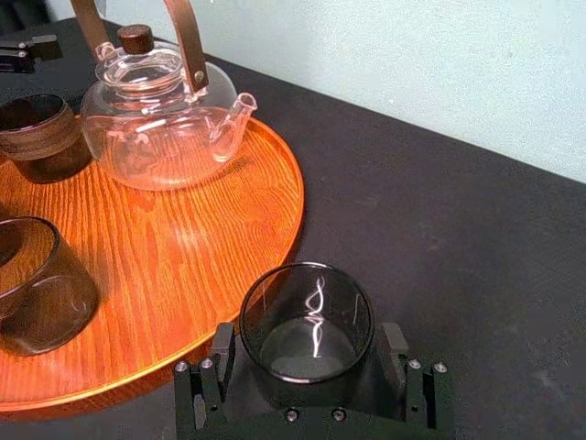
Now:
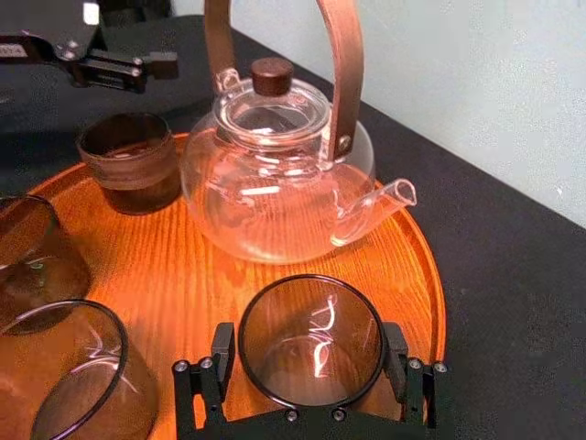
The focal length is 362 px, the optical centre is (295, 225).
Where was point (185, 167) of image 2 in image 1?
[86, 128]
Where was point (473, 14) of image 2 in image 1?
out of view
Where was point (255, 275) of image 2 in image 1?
[162, 200]
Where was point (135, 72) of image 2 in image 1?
[22, 54]
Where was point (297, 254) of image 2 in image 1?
[192, 176]
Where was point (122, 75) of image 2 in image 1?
[10, 59]
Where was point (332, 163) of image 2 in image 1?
[197, 96]
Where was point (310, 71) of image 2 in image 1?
hidden
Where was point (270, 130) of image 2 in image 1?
[145, 79]
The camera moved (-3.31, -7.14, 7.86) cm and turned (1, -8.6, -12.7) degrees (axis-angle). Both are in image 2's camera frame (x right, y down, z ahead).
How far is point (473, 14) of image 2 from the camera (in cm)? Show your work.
Match in image 1: out of view, so can't triangulate
Depth by eye ≈ 31.0 cm
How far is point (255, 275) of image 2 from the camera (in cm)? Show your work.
Match in image 1: (162, 200)
Lens distortion: small
With the camera's turn undone = (162, 200) rotated by (-1, 8.6, 12.7) degrees = (228, 186)
Shift in y = 186 - 275 = -89 px
Pixels from centre = 186 - 225 = -39 px
Depth = (focal length * move down - pixels from centre * move ahead) / shift = (362 * (-7.14) - (-39) * 7.86) / (-89) = (-2584.68 - (-306.54)) / (-89) = -2278.14 / (-89) = 25.6 cm
